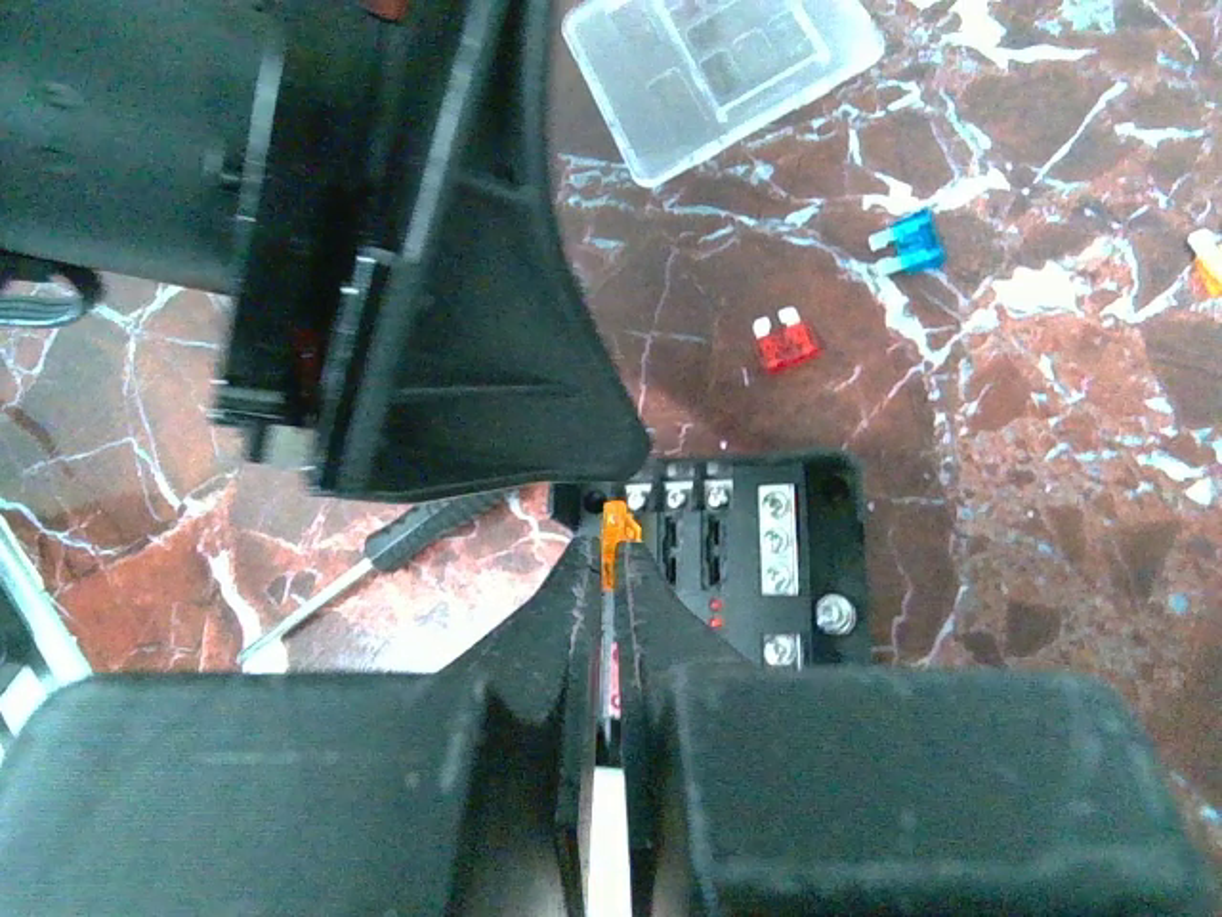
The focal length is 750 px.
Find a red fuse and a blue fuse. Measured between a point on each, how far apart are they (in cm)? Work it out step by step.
Red fuse: pixel (791, 344), depth ~ 23.6 cm
Blue fuse: pixel (913, 237), depth ~ 23.1 cm
Difference across the image ~ 4.9 cm
Depth difference = 23.6 - 23.1 = 0.5 cm
Straight-line distance = sqrt(difference across the image**2 + depth difference**2) = sqrt(4.9**2 + 0.5**2) = 4.9 cm
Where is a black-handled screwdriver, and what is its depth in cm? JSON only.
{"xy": [426, 524], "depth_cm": 25.1}
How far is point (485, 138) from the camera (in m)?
0.13
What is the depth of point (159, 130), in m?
0.11
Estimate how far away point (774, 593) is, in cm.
19.9
